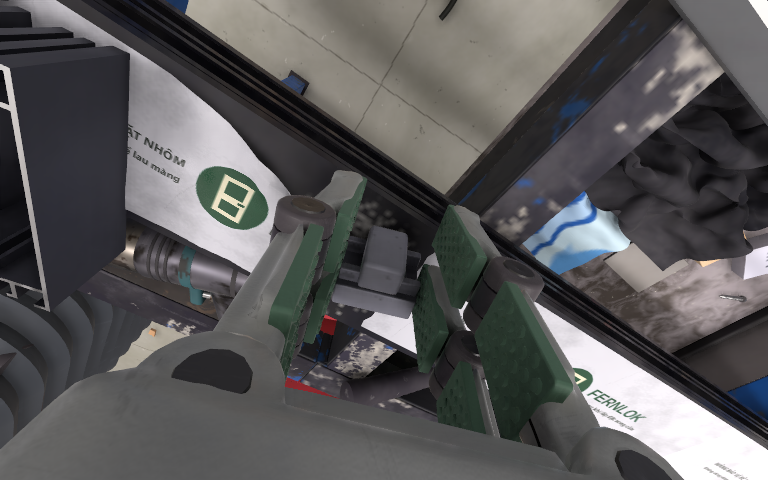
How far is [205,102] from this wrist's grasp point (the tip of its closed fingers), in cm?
9.7

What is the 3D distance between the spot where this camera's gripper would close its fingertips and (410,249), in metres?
0.038

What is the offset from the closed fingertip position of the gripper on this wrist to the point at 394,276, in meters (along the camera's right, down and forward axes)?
(0.002, 0.006, 0.002)

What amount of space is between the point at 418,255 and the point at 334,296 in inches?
1.68

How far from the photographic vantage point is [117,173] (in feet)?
0.467

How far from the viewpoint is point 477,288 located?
0.097 m

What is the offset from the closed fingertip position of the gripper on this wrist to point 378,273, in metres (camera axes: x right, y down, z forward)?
(-0.004, 0.005, 0.002)

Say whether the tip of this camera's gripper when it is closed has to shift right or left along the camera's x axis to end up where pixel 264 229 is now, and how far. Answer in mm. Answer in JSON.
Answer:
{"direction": "left", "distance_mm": 62}

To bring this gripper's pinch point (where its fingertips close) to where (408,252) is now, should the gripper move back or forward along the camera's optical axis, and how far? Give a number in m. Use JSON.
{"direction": "forward", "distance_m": 0.023}

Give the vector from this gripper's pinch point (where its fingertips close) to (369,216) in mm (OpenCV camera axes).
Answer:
(-9, -20, 26)

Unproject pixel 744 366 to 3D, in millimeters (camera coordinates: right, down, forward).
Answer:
(410, 144, 369)

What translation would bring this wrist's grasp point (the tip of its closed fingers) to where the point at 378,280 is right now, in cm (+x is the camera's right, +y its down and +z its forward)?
(-0.4, 0.8, 0.4)

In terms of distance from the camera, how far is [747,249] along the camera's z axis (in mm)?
284

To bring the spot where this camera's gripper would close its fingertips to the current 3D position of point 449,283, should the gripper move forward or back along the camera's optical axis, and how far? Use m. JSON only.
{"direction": "back", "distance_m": 0.020}

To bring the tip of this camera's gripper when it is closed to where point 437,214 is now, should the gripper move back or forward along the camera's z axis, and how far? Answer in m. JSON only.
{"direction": "forward", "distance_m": 0.056}

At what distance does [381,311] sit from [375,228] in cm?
3.7

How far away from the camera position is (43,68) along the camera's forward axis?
9.2cm

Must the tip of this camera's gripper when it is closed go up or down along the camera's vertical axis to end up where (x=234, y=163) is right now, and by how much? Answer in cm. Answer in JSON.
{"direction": "up", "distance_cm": 4.2}

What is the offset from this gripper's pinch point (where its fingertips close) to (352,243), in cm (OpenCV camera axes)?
(-1.7, -0.7, 2.0)

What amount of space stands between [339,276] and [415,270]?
37mm
